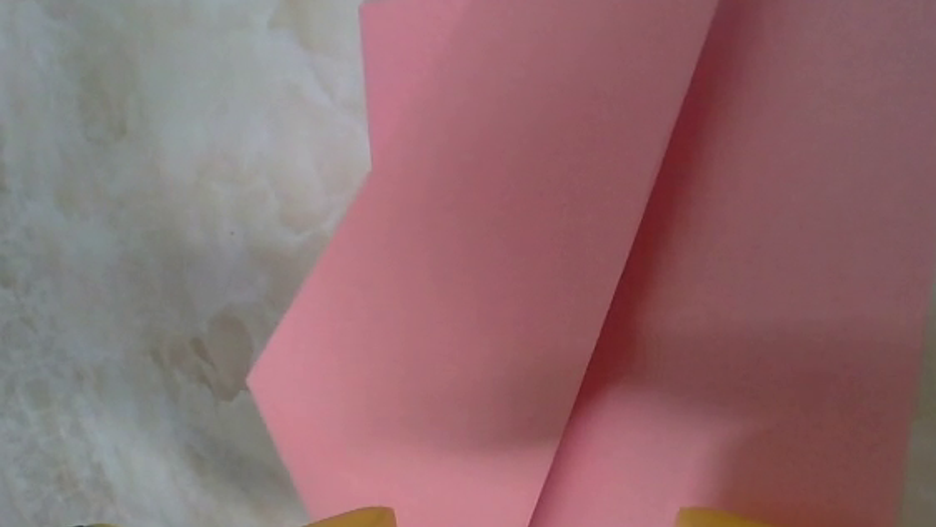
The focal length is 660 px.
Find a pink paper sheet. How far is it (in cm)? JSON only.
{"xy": [750, 387], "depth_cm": 9.1}
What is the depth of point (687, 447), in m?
0.100
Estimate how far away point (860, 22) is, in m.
0.072
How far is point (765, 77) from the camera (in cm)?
8.0
